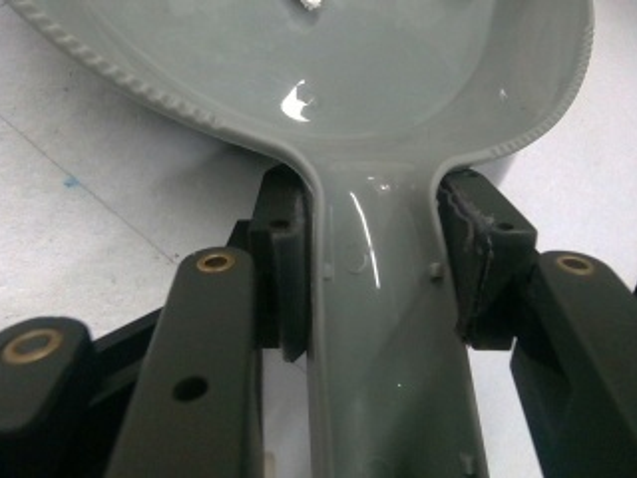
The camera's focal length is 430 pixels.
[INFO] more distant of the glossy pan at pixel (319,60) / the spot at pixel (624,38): The spot at pixel (624,38).
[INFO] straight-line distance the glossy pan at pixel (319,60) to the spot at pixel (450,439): 4.1 inches.
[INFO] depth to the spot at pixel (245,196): 4.6 inches.
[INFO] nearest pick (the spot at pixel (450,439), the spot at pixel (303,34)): The spot at pixel (450,439).
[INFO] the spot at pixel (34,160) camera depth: 4.0 inches.
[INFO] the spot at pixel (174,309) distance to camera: 2.6 inches.
